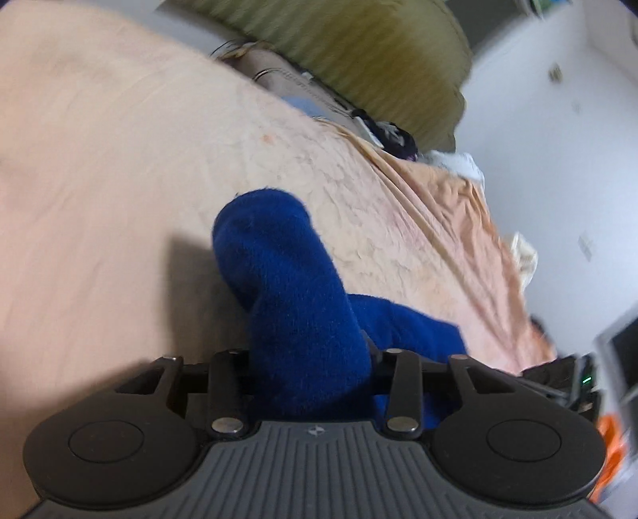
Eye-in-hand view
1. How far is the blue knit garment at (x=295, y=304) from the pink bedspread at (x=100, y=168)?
150 millimeters.
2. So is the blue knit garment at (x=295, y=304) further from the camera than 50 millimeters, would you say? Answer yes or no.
Yes.
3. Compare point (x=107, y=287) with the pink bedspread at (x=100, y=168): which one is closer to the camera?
Point (x=107, y=287).
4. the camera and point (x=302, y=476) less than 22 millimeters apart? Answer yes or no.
No.
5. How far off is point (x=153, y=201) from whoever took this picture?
161 millimeters.
